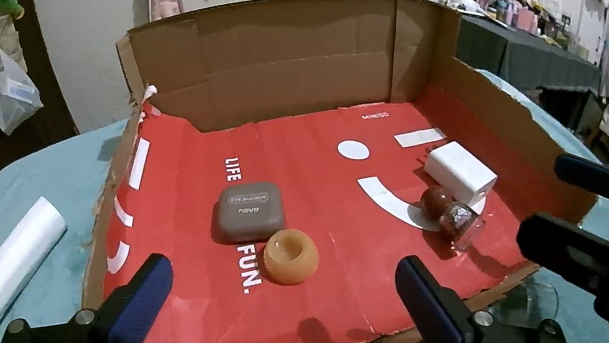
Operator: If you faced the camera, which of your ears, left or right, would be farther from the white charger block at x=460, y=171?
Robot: right
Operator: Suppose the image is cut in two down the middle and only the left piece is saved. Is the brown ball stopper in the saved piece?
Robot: no
